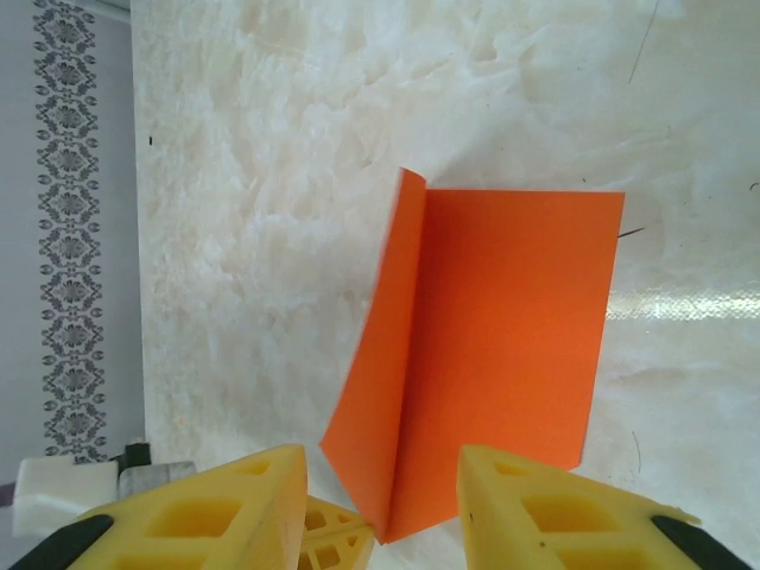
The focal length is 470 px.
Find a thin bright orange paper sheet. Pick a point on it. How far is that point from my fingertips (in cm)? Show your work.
Where the fingertips would meet: at (383, 466), depth ≈ 9.3 cm
Thin bright orange paper sheet: at (479, 349), depth ≈ 20.5 cm
Ahead = object depth - fingertip depth = 20.5 - 9.3 = 11.2 cm
Right of the fingertips ≈ 4.3 cm
Down from the fingertips ≈ -0.9 cm
Straight-line distance = √(ahead² + right² + down²) = √(11.2² + 4.3² + (-0.9)²) = 12.0 cm
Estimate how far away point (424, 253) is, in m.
0.226
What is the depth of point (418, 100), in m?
0.232
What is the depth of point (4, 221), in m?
0.589
